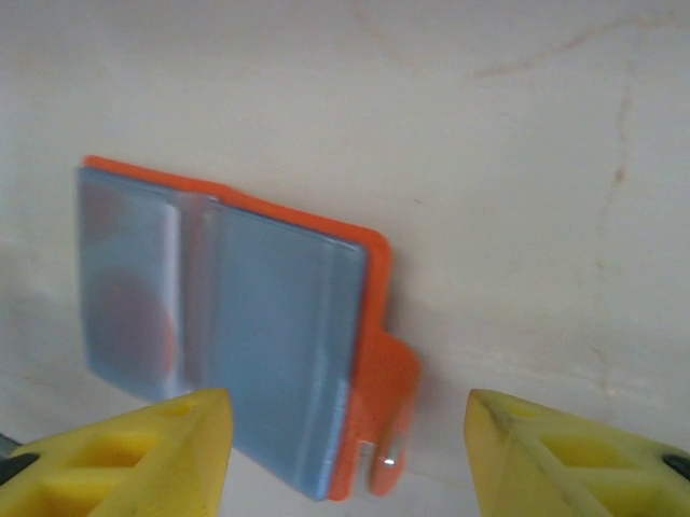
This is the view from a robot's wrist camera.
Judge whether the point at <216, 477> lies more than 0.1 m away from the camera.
No.
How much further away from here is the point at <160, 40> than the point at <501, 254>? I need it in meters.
0.033 m.
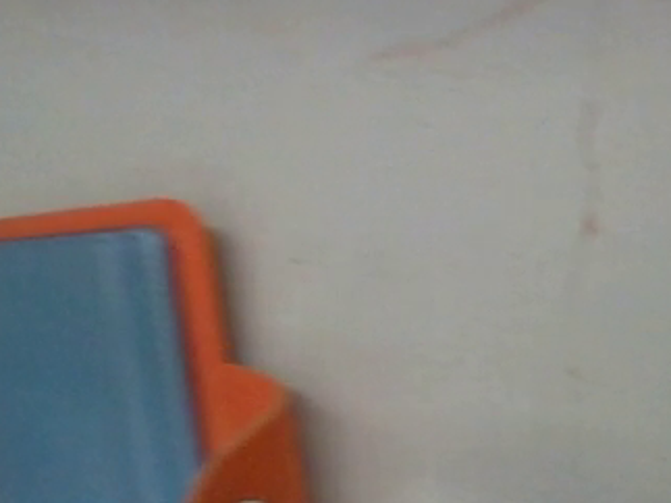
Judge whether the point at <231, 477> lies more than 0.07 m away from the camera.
Yes.
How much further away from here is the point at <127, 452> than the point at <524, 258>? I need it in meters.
0.027 m.
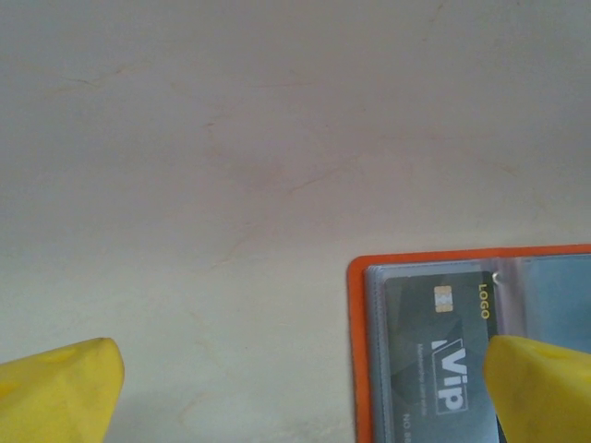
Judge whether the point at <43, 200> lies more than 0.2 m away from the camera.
No.
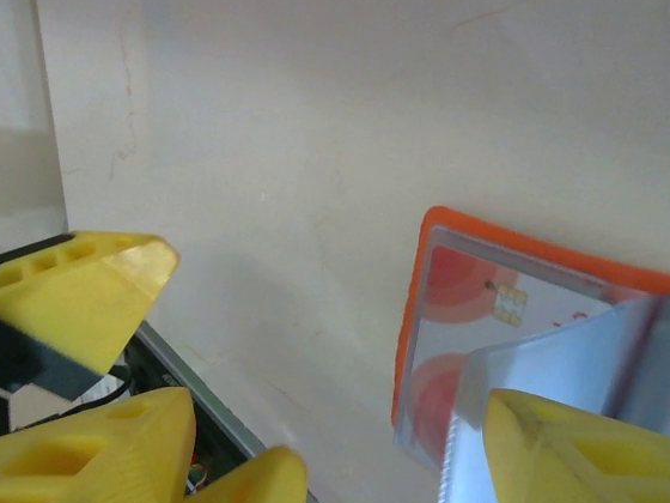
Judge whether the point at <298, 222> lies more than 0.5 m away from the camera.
No.
